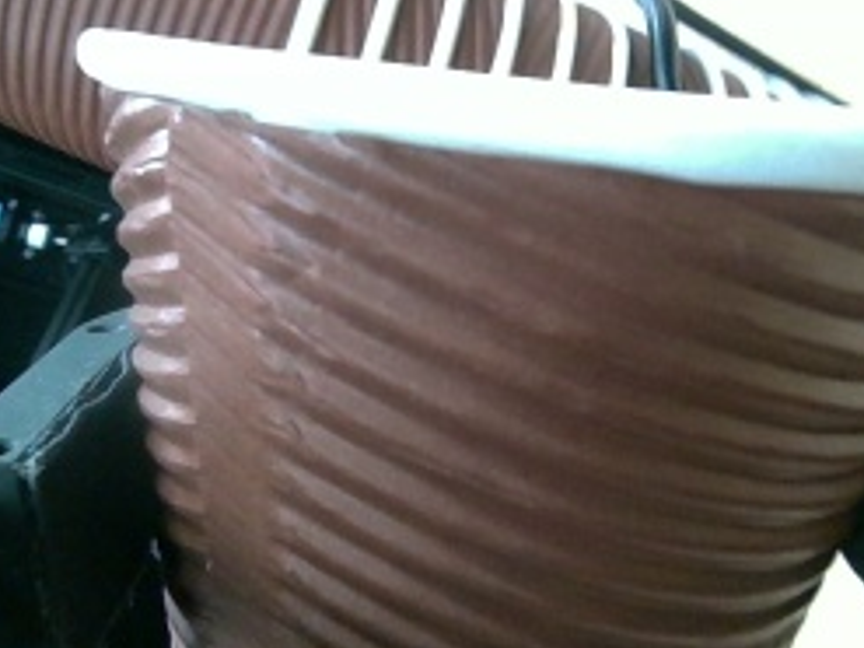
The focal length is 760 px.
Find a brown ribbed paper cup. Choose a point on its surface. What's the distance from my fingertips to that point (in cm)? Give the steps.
Where the fingertips would meet: at (481, 345), depth ≈ 11.2 cm
Brown ribbed paper cup: at (522, 397), depth ≈ 5.5 cm
Ahead = object depth - fingertip depth = 5.5 - 11.2 = -5.7 cm
Right of the fingertips ≈ -0.1 cm
Down from the fingertips ≈ 0.1 cm
Distance = √(ahead² + right² + down²) = √((-5.7)² + (-0.1)² + 0.1²) = 5.7 cm
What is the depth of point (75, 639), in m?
0.071
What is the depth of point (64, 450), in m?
0.068
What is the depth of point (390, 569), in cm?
6.2
